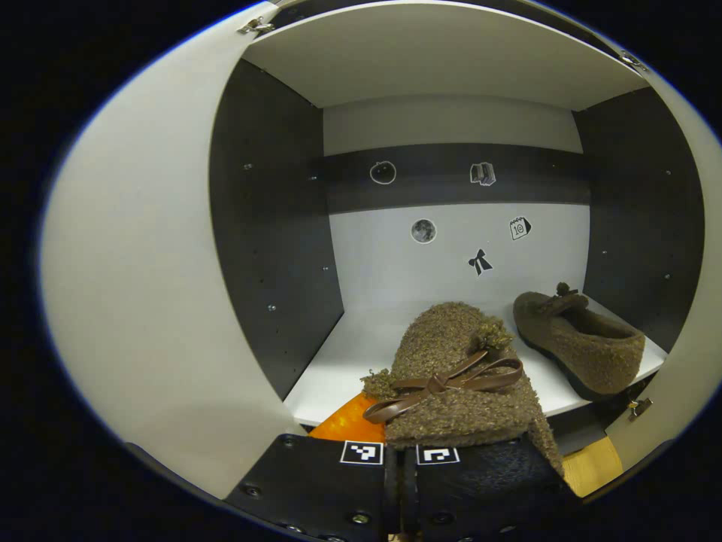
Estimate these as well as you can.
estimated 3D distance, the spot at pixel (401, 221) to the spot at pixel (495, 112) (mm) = 310
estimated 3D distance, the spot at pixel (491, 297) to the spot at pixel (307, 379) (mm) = 363
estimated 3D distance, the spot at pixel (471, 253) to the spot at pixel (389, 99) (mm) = 367
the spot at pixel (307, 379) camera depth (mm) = 276
